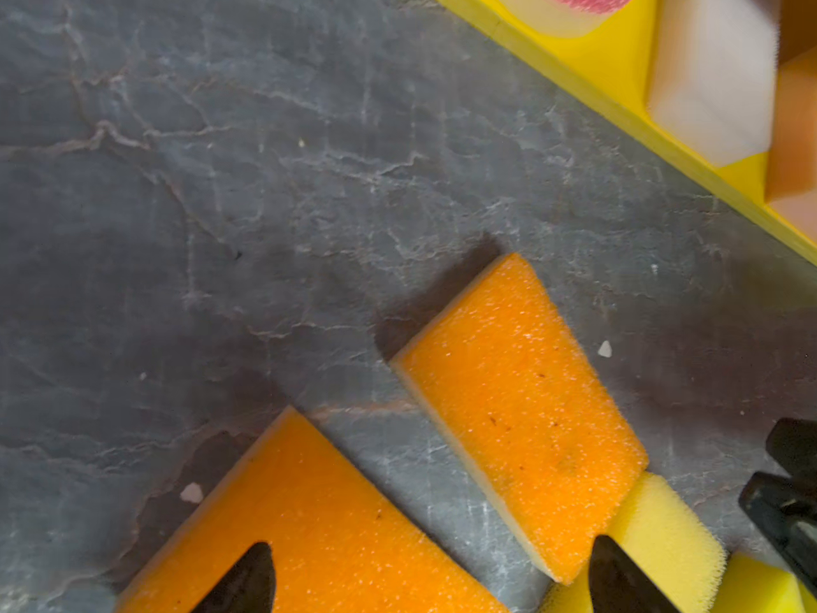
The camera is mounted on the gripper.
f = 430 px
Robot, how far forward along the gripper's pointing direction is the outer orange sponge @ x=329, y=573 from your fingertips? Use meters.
0.027 meters.
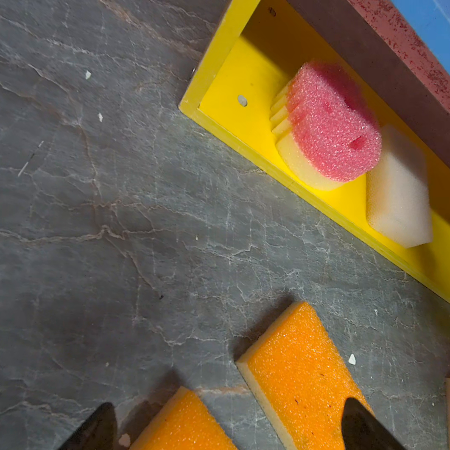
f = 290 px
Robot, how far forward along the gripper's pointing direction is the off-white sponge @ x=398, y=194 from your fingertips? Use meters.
0.212 meters.
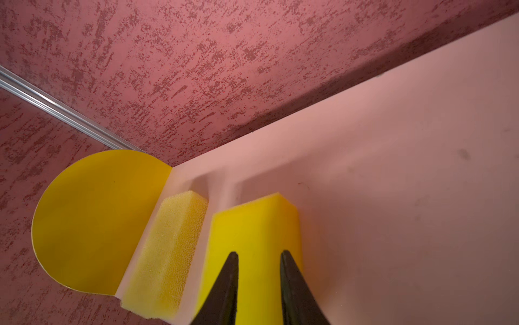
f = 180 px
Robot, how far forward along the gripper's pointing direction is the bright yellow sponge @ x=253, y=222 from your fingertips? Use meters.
0.032 meters.
